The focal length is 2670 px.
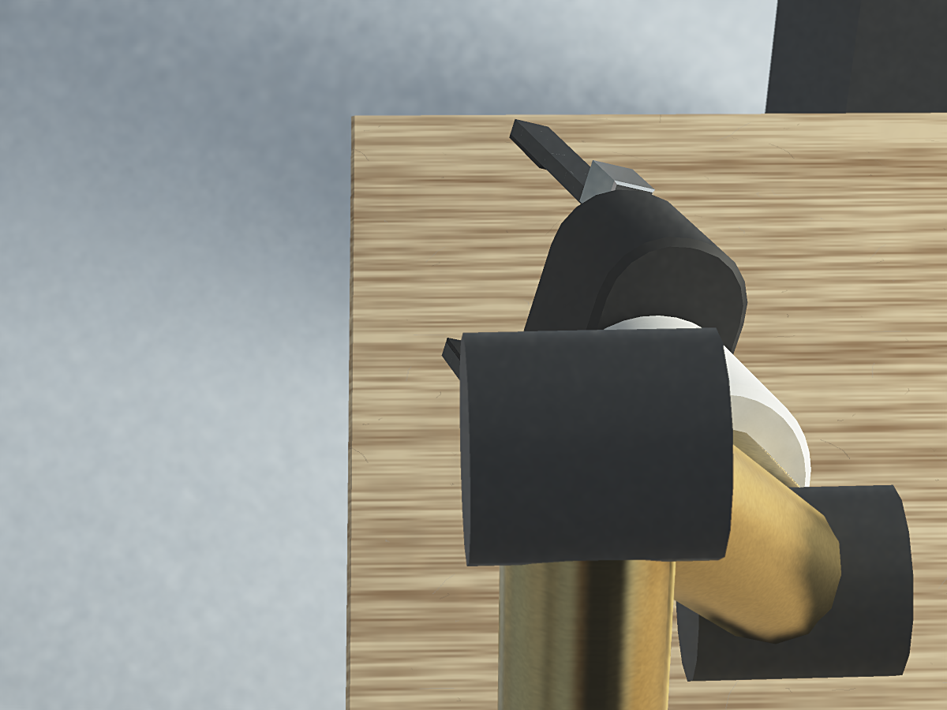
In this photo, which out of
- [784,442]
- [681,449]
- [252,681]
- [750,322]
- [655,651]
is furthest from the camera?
[252,681]

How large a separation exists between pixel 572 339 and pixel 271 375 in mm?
1742

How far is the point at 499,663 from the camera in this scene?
69.5cm

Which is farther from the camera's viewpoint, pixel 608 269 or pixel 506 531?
pixel 608 269

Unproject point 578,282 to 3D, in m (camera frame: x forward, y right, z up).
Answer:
(0.929, 0.036, 0.025)

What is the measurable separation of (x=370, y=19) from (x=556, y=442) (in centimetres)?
218.6

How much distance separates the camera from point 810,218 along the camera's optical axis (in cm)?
144.6

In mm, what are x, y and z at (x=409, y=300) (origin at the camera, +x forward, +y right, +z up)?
(1392, -34, 29)

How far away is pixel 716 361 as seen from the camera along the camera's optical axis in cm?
64.5

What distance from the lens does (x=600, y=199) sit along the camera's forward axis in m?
0.952

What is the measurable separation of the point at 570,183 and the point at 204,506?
4.252 feet

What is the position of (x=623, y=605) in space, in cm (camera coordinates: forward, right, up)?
(66.3, 3.7, -6.2)

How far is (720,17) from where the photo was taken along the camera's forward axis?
279.6 centimetres

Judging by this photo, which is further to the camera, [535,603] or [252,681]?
[252,681]

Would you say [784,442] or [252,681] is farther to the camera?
[252,681]

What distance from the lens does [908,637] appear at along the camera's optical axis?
781mm

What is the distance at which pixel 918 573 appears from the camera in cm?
125.5

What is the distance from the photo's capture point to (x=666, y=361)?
2.114 ft

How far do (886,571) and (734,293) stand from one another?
0.171 meters

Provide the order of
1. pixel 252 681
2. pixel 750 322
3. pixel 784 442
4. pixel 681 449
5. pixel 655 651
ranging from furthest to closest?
pixel 252 681
pixel 750 322
pixel 784 442
pixel 655 651
pixel 681 449

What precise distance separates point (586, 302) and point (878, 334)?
0.490 m

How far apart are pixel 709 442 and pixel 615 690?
7.8 cm

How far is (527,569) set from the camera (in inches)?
26.09
